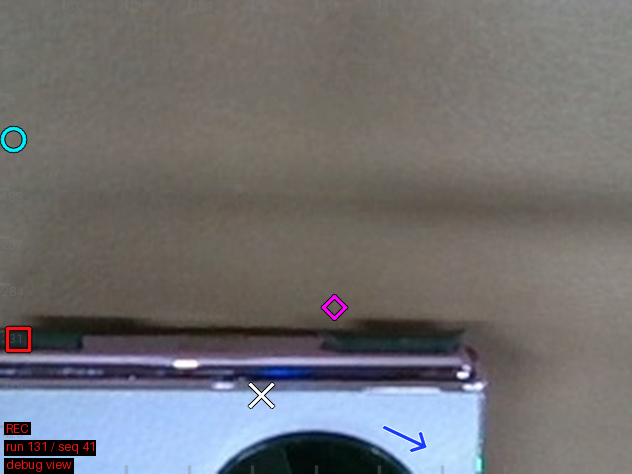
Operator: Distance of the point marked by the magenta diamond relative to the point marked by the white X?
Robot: 1.7 cm
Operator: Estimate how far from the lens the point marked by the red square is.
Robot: 13.5 cm
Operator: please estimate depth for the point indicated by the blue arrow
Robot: 13.1 cm
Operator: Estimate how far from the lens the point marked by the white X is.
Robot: 12.9 cm
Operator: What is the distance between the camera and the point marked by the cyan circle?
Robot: 12.9 cm
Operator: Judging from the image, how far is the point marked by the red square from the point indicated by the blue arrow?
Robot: 5.9 cm
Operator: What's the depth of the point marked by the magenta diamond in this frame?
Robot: 13.6 cm
